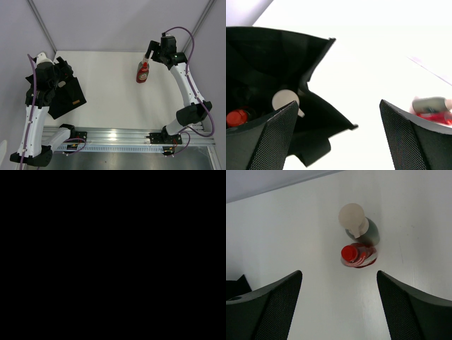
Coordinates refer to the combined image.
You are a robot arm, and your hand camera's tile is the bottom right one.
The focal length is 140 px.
How far is the grey bottle at x=371, y=234 from where the fingertips are (centimeters)? Leave out the unit.

19.5

